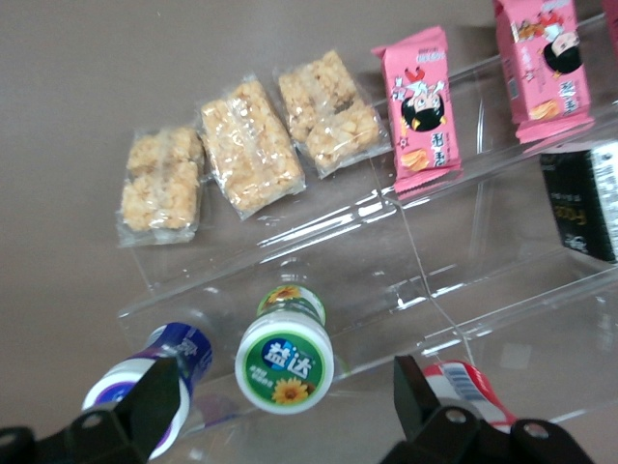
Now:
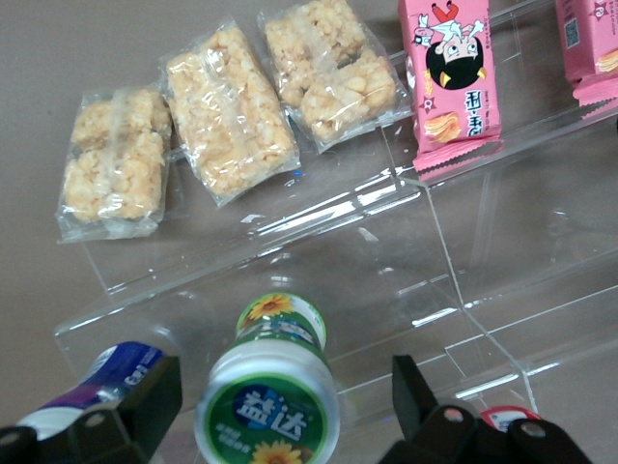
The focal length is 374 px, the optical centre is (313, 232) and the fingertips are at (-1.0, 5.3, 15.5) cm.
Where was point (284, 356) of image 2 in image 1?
[296, 320]
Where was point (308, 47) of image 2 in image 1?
[312, 97]
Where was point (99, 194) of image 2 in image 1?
[150, 210]
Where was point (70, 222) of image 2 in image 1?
[127, 231]
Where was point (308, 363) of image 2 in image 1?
[313, 326]
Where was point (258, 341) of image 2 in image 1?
[277, 312]
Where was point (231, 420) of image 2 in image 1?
[260, 363]
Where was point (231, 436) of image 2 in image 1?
[260, 374]
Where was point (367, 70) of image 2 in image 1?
[357, 116]
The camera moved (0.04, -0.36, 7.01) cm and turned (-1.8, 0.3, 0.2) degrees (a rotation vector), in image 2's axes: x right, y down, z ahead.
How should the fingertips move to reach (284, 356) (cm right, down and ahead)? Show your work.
Match in image 1: (296, 320)
Lens distortion: small
Without the rotation = (296, 320) rotated by (1.8, -0.3, -0.2) degrees = (294, 308)
Disparity in y = 308 - 356 = -48 px
Pixels from centre = 308 - 232 = 76 px
Depth = (focal length · move down - pixels from centre · move ahead) / disparity = (374 · (-0.36) - 76 · 7.01) / (-48) = (-134.64 - 532.76) / (-48) = -667.4 / (-48) = 13.9 cm
Right of the camera = (x - centre x) · depth / focal length = (284 - 313) · 13.9 / 374 = -1.1 cm
Down from the camera = (y - centre y) · depth / focal length = (356 - 232) · 13.9 / 374 = 4.6 cm
Offset = (right, down, depth) - fingertips = (-1.1, 4.6, 13.9) - (-1.0, 5.3, 15.5) = (-0.1, -0.7, -1.6) cm
Between the fingers? yes
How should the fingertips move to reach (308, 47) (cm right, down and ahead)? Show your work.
Match in image 1: (312, 97)
Lens distortion: small
Without the rotation = (312, 97) rotated by (1.8, -0.3, -0.2) degrees = (310, 84)
Disparity in y = 84 - 47 = 37 px
Pixels from centre = 84 - 232 = -148 px
Depth = (focal length · move down - pixels from centre · move ahead) / disparity = (374 · (-0.36) - (-148) · 7.01) / 37 = (-134.64 - (-1037.48)) / 37 = 902.84 / 37 = 24.4 cm
Right of the camera = (x - centre x) · depth / focal length = (308 - 313) · 24.4 / 374 = -0.3 cm
Down from the camera = (y - centre y) · depth / focal length = (47 - 232) · 24.4 / 374 = -12.1 cm
Offset = (right, down, depth) - fingertips = (-0.3, -12.1, 24.4) - (-1.0, 5.3, 15.5) = (0.7, -17.4, 8.9) cm
Between the fingers? no
